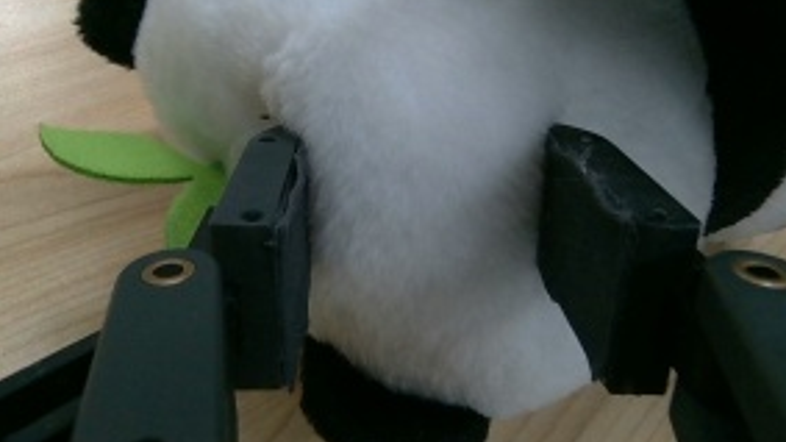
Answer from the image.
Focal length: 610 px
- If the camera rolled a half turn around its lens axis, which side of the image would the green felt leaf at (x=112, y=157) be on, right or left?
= right
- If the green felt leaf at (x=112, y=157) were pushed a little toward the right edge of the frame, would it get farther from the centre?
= no
